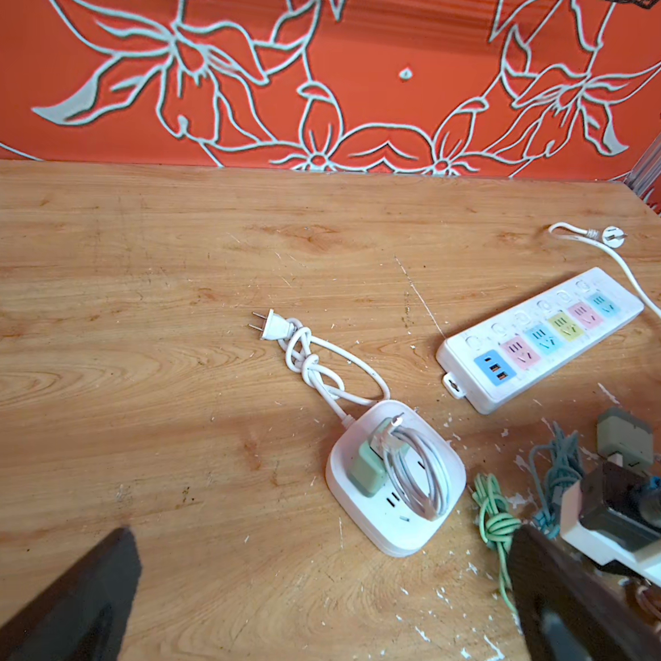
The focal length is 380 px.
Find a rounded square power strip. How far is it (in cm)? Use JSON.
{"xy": [388, 521], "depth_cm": 29.3}
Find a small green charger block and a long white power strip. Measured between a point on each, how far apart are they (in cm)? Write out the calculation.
Small green charger block: pixel (368, 474), depth ≈ 29.4 cm
Long white power strip: pixel (509, 351), depth ≈ 41.4 cm
Offset across the image ≈ 18.5 cm
Depth offset = 41.4 - 29.4 = 12.0 cm
Straight-line distance = sqrt(offset across the image^2 + depth offset^2) = sqrt(18.5^2 + 12.0^2) = 22.1 cm
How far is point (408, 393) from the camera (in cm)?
39.8
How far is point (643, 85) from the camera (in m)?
0.67
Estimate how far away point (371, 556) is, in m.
0.30
